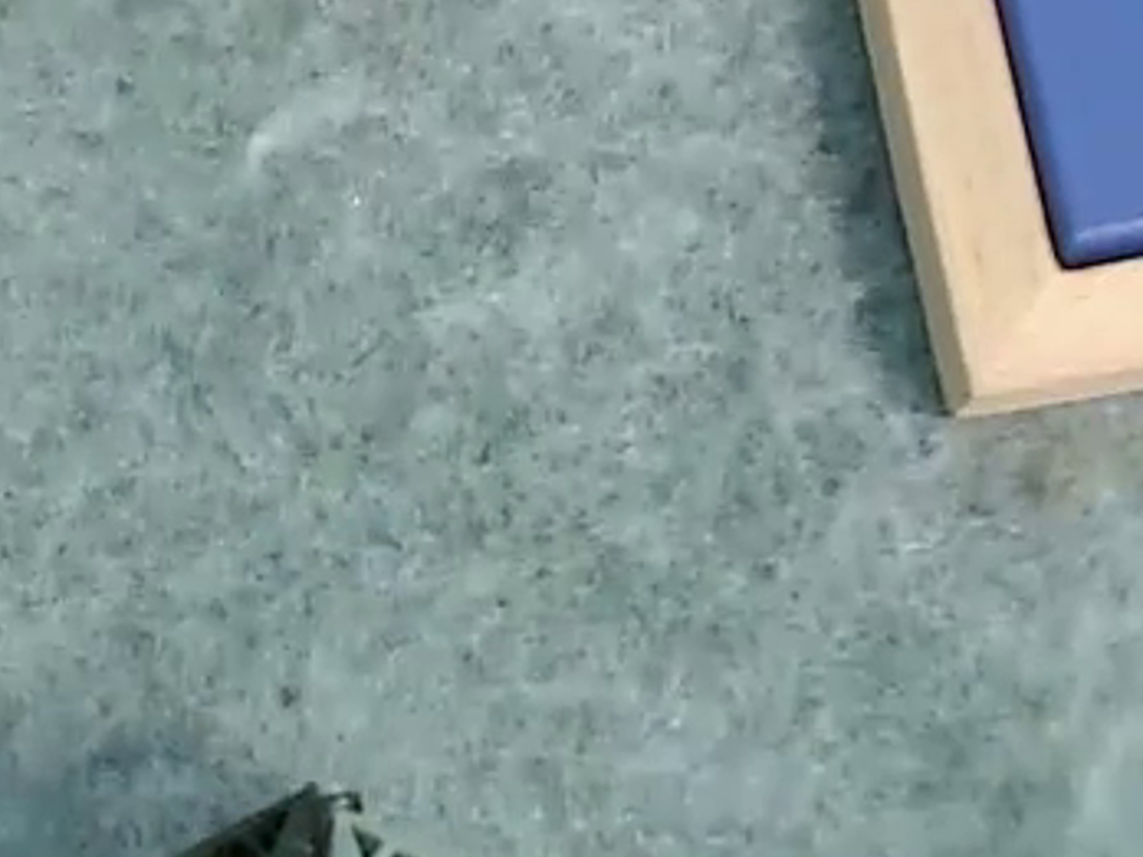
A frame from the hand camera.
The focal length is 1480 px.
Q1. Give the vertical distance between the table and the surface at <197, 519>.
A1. 0.0 centimetres

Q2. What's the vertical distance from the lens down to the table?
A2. 14.0 centimetres

